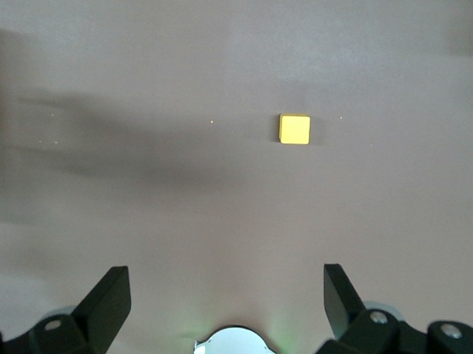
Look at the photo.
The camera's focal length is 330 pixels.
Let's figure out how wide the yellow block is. 5.0 cm
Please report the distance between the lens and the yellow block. 57.4 cm
